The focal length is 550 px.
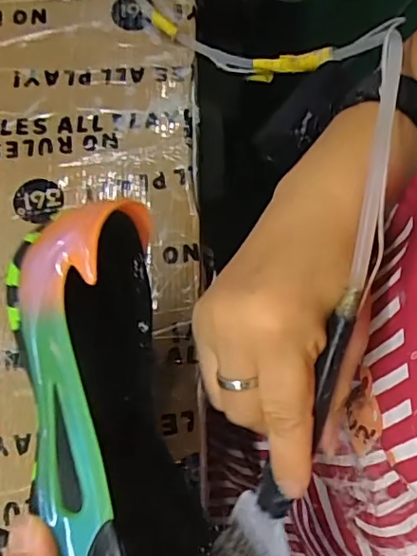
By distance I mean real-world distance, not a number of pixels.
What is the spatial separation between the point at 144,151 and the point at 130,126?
0.074 feet

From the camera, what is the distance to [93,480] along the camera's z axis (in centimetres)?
20.9

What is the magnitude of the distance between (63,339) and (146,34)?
0.954 feet

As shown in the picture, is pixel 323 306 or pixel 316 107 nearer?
pixel 323 306

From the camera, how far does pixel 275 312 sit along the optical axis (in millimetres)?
199

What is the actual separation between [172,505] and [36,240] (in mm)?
143

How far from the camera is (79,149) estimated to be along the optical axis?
41.2cm

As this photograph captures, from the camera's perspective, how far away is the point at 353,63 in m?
0.358

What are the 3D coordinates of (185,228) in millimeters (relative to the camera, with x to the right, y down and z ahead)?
(-14, -32, 390)

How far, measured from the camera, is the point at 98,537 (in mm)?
194

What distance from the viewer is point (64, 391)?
0.230 meters

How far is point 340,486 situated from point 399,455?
4.31 inches

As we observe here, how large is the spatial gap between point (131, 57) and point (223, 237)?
75.9cm

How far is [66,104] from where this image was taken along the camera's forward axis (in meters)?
0.426

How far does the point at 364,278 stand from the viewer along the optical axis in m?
0.203

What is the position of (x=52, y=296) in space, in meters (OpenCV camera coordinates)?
(-0.067, 0.010, 0.248)

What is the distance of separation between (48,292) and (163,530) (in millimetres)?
125

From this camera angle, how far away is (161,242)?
0.387m

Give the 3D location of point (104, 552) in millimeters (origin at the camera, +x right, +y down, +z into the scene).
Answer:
(-37, 100, 193)
